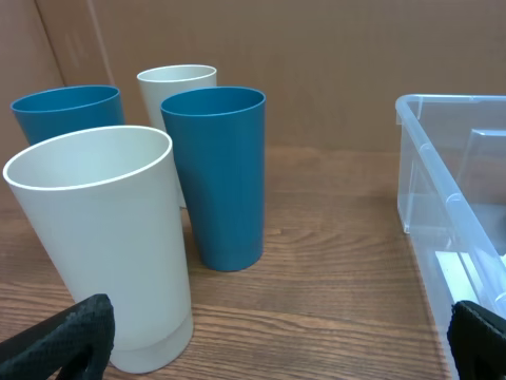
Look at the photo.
[request] If this photo were flipped upside down, would the blue cup seen at <214, 115> appear above the white cup seen at <120, 247>?
(a) yes
(b) no
[reply] (b) no
[request] If the gripper needs to reach the white cup seen at <120, 247>, does it go right or left from the camera's viewpoint?
(a) left
(b) right
[reply] (a) left
[request] Counting sideways only, which of the blue cup seen at <214, 115> or the white cup seen at <120, 247> sits farther from the left side of the frame?
(a) the white cup
(b) the blue cup
[reply] (b) the blue cup
[request] To spot the container seen at <479, 140> near the beginning of an edge-to-edge sweep of the photo, should the sweep begin at the left or right edge?
(a) left
(b) right
[reply] (b) right
